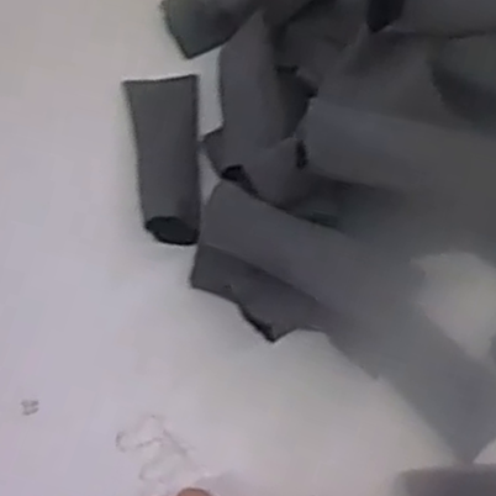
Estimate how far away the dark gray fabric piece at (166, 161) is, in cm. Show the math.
Edges: (159, 79), (175, 246)
True size ≈ 9.4 cm
Size in pixels = √((175 - 159)² + (246 - 79)²) = 168 px
Focal length ≈ 970 px
Depth = focal length × true size / size in pixels = 970 × 9.4 / 168 = 54.3 cm
